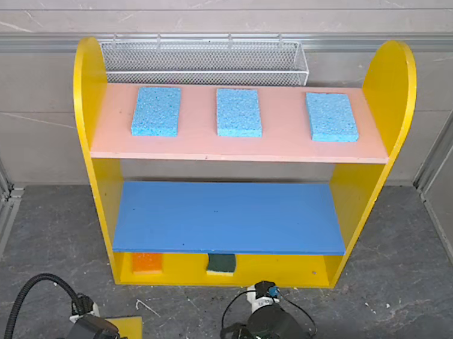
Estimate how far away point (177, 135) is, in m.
0.735
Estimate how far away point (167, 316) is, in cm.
97.8
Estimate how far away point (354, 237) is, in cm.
87.0
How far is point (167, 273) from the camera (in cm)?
103.1
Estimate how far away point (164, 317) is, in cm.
97.3
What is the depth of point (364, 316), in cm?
98.0
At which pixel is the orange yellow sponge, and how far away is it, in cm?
(144, 262), 104.3 cm
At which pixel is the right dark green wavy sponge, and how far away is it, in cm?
(217, 261), 102.9 cm
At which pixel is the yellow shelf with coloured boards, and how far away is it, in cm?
(280, 180), 126.5 cm
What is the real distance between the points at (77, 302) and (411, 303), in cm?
74.6
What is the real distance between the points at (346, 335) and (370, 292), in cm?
13.7
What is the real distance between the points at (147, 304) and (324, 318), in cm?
39.8
